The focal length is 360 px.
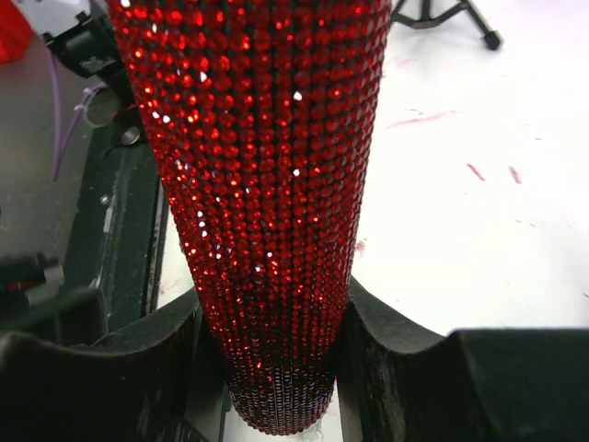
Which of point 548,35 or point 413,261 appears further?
point 548,35

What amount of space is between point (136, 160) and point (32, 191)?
7.08 inches

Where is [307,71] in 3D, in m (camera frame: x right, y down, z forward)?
(0.002, -0.022, 0.052)

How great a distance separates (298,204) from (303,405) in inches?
3.14

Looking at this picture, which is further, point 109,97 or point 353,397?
point 109,97

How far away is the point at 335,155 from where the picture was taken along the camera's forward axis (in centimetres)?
6.2

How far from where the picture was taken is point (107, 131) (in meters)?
0.544

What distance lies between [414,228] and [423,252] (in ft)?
0.088

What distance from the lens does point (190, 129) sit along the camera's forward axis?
57 millimetres

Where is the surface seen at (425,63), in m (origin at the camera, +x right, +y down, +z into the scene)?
(0.159, -0.198, 0.444)

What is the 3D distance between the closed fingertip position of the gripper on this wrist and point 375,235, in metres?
0.244

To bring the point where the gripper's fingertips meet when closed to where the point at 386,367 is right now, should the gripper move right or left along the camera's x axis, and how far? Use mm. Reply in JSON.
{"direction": "right", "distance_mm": 19}

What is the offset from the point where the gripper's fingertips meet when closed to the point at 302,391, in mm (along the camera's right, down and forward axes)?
(8, 31, -40)

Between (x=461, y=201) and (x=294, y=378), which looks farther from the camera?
(x=461, y=201)

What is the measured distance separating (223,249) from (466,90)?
1.416ft

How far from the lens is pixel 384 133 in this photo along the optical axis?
0.420 metres

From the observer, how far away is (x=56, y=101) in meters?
0.592

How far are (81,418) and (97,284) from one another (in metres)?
0.455

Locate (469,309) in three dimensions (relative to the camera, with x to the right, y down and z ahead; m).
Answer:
(0.157, 0.079, 0.326)

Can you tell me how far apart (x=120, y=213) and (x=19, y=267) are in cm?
32.0

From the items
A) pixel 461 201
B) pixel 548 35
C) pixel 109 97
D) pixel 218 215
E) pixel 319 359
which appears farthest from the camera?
pixel 109 97

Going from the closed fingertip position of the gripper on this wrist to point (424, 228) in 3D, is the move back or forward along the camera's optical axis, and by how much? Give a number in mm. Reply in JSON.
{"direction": "forward", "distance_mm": 216}

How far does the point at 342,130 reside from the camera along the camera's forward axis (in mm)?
60

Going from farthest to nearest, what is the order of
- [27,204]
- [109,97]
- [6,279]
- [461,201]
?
1. [109,97]
2. [27,204]
3. [461,201]
4. [6,279]

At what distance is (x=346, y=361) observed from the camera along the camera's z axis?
0.093m

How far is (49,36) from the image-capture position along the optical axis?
40.7 cm

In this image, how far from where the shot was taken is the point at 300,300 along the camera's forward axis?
0.081 m
